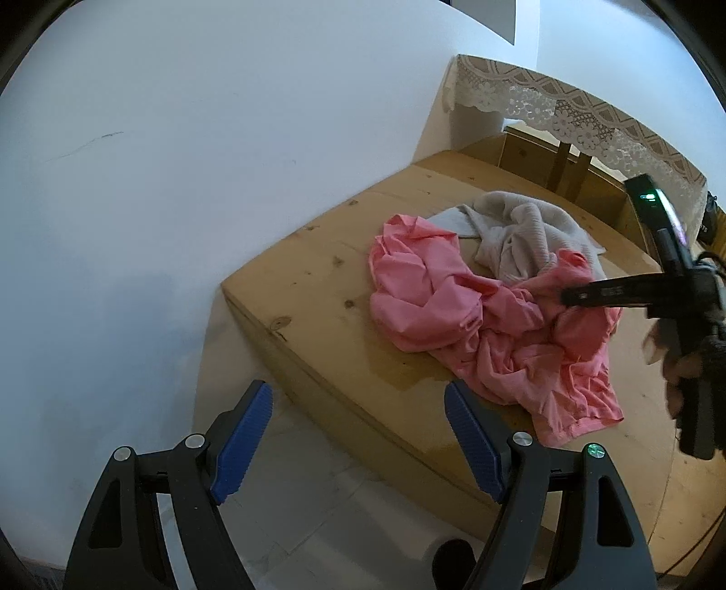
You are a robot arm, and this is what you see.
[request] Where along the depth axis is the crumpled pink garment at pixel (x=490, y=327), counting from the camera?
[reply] 9.7 inches
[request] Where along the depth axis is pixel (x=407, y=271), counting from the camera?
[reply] 11.6 inches
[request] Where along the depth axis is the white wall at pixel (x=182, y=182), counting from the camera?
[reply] 9.4 inches
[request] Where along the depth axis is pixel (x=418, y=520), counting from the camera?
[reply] 19.4 inches
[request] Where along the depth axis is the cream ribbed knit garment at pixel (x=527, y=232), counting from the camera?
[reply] 11.0 inches
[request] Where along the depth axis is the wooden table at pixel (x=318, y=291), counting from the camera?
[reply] 13.2 inches
